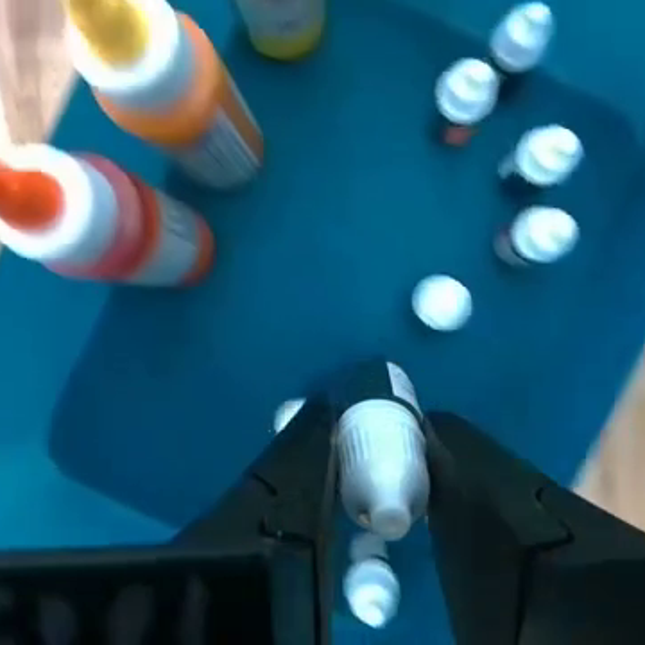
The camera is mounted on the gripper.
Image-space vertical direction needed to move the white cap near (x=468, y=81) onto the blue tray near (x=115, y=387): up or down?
Down.

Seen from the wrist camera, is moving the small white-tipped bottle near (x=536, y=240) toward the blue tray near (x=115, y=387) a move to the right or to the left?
Left.

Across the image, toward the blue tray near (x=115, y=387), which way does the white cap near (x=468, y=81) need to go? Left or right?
Left.

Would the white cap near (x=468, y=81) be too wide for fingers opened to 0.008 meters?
Yes.

